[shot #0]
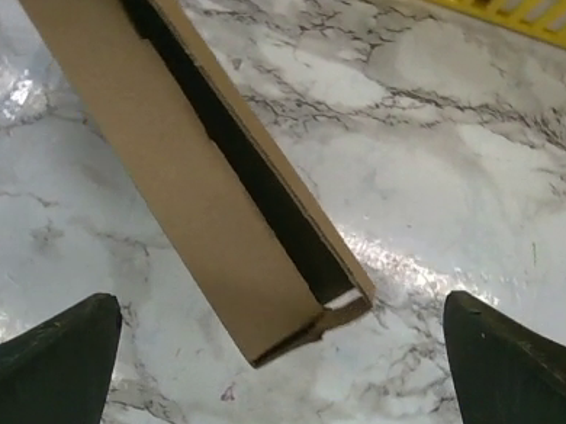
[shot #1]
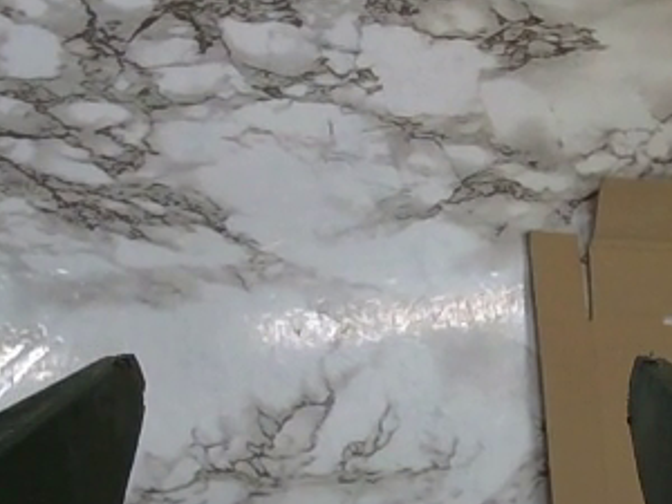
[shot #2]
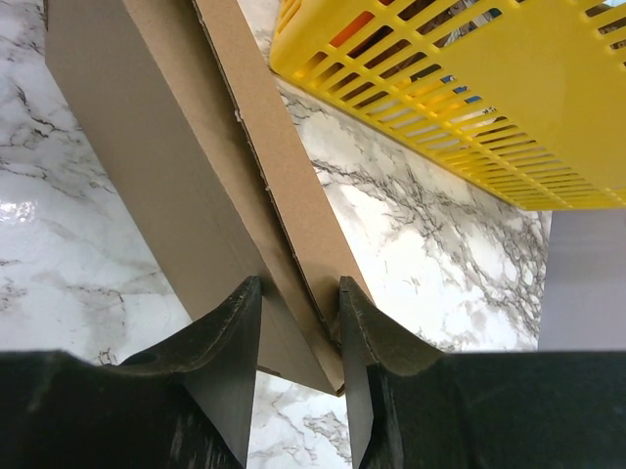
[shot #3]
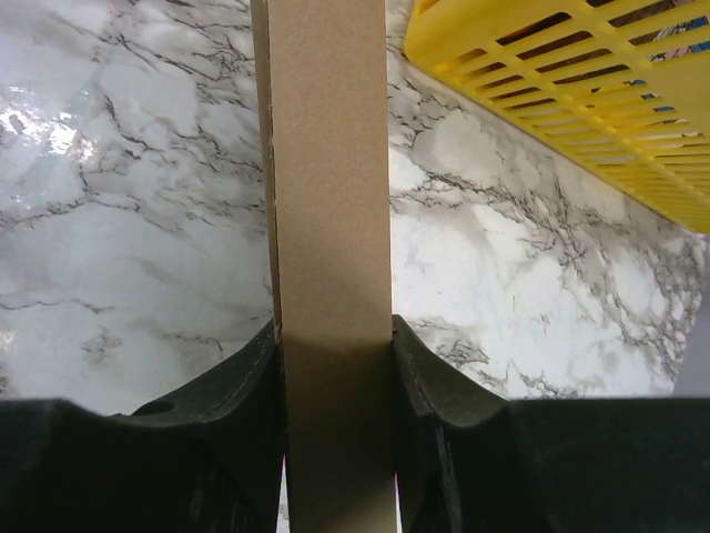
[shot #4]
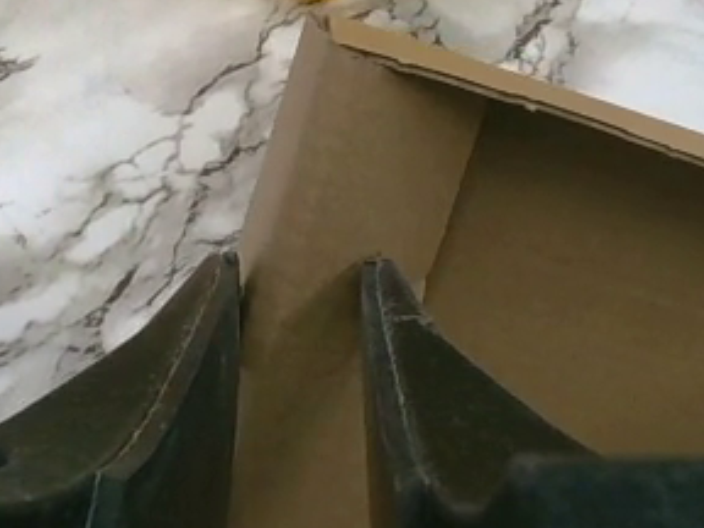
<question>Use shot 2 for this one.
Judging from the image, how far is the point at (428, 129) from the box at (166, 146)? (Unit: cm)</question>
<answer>about 24.3 cm</answer>
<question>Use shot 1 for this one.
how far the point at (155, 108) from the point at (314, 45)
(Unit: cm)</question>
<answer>about 7.2 cm</answer>
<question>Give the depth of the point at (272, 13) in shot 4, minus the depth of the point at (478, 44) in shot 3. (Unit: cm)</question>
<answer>9.8 cm</answer>
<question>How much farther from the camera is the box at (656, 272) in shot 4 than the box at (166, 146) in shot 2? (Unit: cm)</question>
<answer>3.2 cm</answer>
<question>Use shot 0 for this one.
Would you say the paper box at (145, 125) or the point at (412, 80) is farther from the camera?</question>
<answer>the point at (412, 80)</answer>
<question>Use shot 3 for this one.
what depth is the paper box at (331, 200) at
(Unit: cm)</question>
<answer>about 10.6 cm</answer>
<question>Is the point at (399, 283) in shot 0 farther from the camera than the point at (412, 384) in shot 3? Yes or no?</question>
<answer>yes</answer>
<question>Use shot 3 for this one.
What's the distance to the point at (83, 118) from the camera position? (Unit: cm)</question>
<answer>about 18.8 cm</answer>
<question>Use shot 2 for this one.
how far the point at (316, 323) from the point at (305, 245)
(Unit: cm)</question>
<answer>about 3.0 cm</answer>
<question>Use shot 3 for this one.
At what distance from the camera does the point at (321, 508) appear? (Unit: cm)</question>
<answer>about 12.1 cm</answer>
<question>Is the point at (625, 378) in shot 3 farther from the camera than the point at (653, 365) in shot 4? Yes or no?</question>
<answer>yes</answer>
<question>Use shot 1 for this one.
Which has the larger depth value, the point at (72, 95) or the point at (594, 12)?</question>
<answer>the point at (594, 12)</answer>
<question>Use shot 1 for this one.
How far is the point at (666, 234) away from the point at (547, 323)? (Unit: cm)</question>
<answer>about 8.2 cm</answer>
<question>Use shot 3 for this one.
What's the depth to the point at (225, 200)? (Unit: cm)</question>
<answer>about 22.1 cm</answer>
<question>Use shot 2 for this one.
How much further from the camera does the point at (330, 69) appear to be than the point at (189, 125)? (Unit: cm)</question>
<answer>about 14.9 cm</answer>
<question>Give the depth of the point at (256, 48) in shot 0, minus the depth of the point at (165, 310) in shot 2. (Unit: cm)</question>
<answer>8.6 cm</answer>
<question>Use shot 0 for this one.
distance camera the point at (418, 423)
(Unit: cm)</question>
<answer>about 31.2 cm</answer>
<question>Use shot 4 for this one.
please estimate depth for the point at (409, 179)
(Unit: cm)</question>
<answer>about 14.9 cm</answer>
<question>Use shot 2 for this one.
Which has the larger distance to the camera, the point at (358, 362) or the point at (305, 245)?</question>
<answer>the point at (305, 245)</answer>
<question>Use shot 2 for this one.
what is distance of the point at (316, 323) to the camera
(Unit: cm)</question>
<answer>about 14.4 cm</answer>
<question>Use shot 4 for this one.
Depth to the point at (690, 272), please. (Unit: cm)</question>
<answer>about 18.2 cm</answer>
